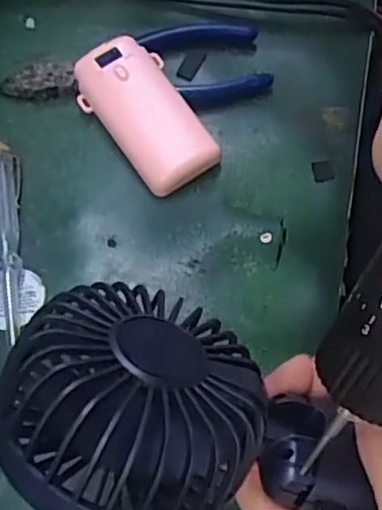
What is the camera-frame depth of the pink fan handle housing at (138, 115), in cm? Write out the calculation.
Opposite edges: (96, 46), (188, 183)
Physical size across the line of sight: about 9.1 cm
Size in the image = sqrt((188 - 96)^2 + (183 - 46)^2) = 165 px
Focal length: about 640 px
Distance = focal length * physical size / size in the image = 640 * 9.1 / 165 = 35.3 cm
